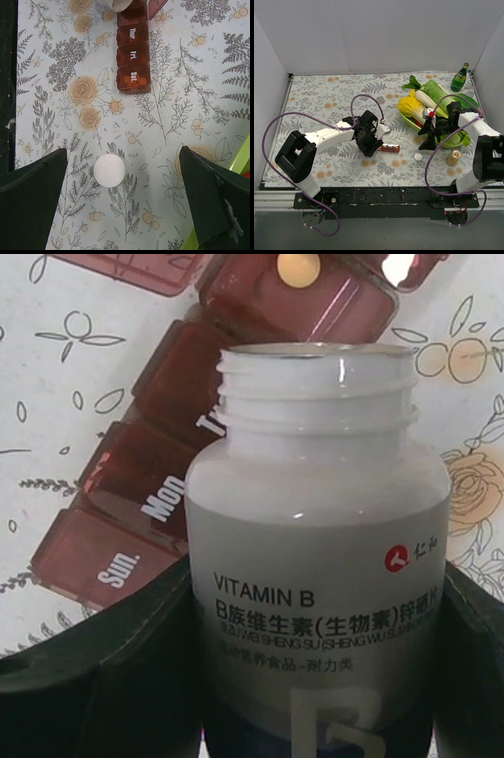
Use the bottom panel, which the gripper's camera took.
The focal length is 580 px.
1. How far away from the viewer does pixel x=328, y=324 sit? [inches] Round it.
6 inches
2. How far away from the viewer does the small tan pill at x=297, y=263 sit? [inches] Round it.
5 inches
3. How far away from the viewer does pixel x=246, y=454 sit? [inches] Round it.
4 inches
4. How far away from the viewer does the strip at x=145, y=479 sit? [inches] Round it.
6 inches
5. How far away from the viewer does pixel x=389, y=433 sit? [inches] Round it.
4 inches
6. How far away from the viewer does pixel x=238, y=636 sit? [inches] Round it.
4 inches
